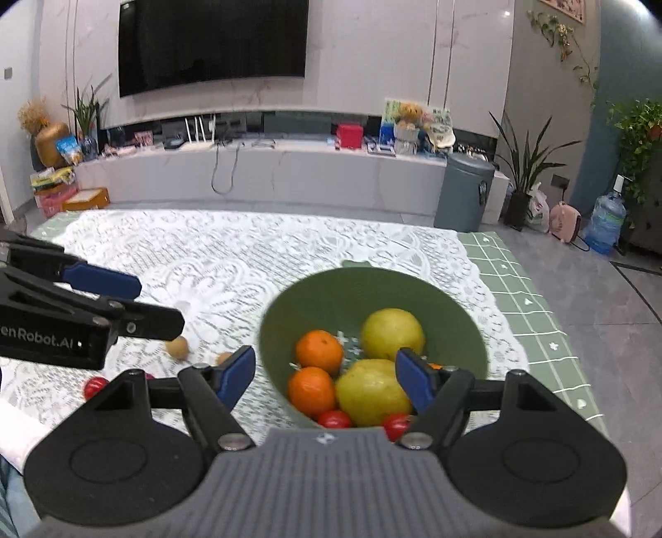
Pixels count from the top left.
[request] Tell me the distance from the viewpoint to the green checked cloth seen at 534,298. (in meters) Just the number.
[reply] 0.432
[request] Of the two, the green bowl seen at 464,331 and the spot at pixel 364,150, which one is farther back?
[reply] spot at pixel 364,150
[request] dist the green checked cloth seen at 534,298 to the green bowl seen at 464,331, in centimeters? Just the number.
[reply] 26.9
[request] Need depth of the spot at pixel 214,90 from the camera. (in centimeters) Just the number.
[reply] 150.7
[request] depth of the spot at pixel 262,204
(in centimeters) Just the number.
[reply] 163.9
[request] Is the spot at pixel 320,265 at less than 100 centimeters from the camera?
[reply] yes
